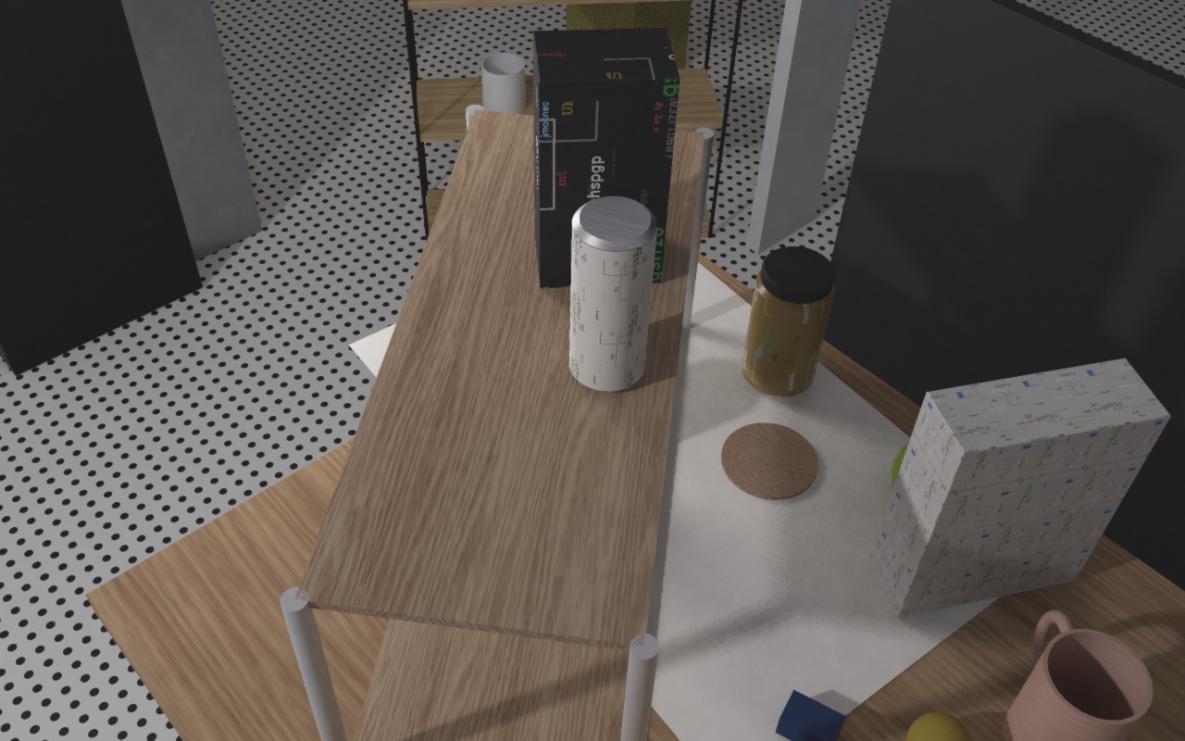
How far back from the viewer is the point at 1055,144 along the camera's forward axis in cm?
123.8

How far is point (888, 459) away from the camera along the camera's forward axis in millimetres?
1070

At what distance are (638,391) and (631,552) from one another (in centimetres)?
13.5

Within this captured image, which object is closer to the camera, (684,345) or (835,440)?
(835,440)

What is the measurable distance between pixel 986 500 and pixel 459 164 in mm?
501

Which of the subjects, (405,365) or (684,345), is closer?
(405,365)

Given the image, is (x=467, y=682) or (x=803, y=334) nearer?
(x=467, y=682)

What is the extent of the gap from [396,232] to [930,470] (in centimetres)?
201.8

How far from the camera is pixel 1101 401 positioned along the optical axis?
0.84 m

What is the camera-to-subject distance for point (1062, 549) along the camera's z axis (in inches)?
36.83

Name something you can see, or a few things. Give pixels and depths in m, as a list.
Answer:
- can (611, 292): 0.726 m
- coaster (769, 461): 1.059 m

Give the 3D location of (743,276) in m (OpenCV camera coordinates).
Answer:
(0.345, -0.214, 2.625)

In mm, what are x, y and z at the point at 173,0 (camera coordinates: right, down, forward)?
(-805, -711, 2216)

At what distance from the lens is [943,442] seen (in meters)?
0.83

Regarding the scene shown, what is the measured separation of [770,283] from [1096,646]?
1.303 feet

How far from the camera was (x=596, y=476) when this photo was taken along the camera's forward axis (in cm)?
74.5

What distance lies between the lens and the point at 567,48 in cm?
77.0

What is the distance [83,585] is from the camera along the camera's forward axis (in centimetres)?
200.5
